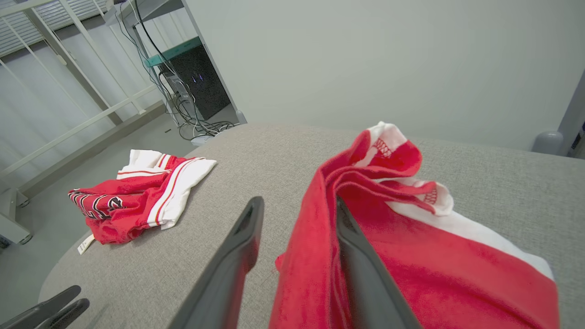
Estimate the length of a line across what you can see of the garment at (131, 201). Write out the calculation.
Real size ≈ 20.8 cm
Endpoints: (91, 229), (197, 158)
Size in pixels = √((197 - 91)² + (229 - 158)²) = 128 px
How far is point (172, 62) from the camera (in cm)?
124.1
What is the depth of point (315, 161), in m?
0.316
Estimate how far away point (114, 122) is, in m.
1.921
